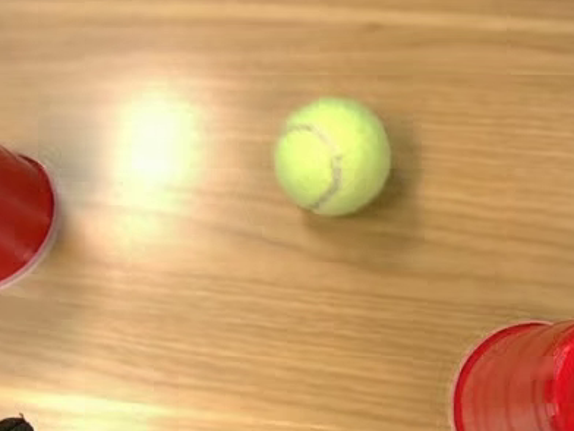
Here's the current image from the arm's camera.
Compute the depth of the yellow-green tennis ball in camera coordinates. around 0.292 metres
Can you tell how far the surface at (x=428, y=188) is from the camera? around 0.345 metres
